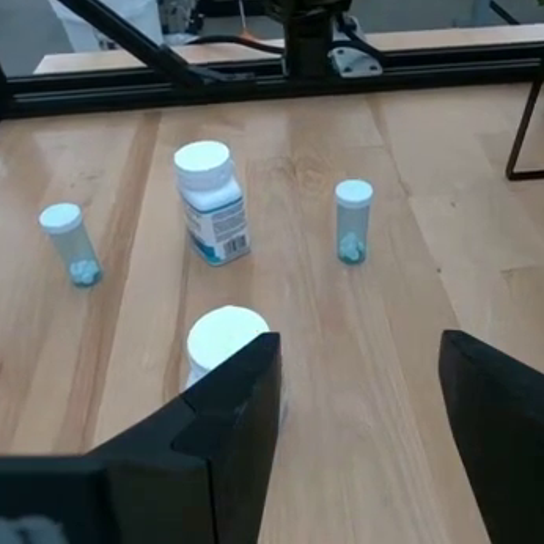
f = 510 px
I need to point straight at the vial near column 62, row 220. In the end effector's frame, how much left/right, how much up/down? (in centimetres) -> 18.0 centimetres to the left / 3.8 centimetres down
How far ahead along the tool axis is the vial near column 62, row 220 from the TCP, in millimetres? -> roughly 236 millimetres
